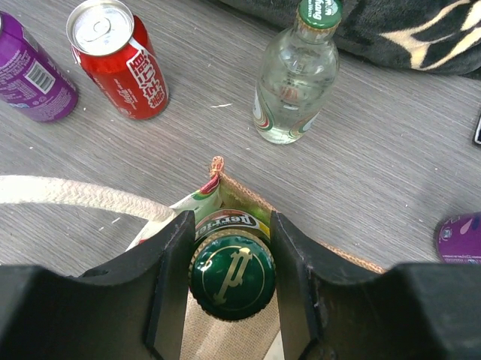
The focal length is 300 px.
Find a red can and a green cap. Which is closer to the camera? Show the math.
Red can: at (109, 39), depth: about 23.1 cm
Green cap: at (233, 270), depth: about 11.2 cm
Comparison: 11.2 < 23.1
Closer to the camera: green cap
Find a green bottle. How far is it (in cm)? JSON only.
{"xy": [299, 67], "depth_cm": 20.9}
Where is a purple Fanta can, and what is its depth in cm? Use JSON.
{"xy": [35, 88], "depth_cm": 27.7}
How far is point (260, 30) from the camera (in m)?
0.367
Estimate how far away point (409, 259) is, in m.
0.309
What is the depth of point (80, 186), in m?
0.118
